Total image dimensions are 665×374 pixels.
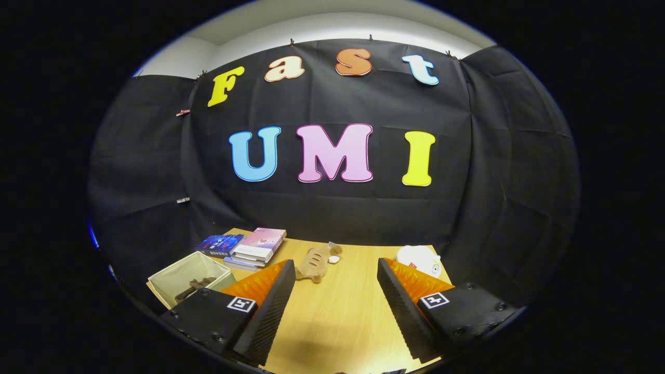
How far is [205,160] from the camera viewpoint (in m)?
0.857

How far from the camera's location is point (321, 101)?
0.720m

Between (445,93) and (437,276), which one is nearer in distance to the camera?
(437,276)

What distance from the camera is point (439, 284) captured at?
0.083 metres

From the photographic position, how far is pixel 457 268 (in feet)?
2.512

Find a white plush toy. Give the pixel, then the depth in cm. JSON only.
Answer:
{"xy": [420, 258], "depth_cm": 46.1}

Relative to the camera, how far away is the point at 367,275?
0.558m

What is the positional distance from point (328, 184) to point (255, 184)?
16.18 inches

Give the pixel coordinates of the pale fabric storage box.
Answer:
[171,276]

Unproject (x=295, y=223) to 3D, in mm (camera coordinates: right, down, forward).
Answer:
(-227, 184, 900)

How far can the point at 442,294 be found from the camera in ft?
0.215

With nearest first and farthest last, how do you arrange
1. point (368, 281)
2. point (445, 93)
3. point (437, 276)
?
point (437, 276) → point (368, 281) → point (445, 93)

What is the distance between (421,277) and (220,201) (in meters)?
1.218

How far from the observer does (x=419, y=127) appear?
727 mm

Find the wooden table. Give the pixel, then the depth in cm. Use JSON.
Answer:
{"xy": [337, 311], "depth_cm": 38.5}

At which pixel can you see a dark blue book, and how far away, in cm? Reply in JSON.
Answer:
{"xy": [221, 243], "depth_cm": 65.5}

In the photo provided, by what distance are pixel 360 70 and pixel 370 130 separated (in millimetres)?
397

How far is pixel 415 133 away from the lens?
737 millimetres

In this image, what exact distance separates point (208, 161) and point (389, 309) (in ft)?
4.166

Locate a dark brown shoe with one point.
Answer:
[192, 290]

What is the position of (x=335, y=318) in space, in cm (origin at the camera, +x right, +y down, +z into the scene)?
(-0.3, 40.4, 35.6)

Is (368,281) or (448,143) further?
(448,143)

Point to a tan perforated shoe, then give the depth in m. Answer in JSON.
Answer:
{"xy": [315, 262], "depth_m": 0.563}
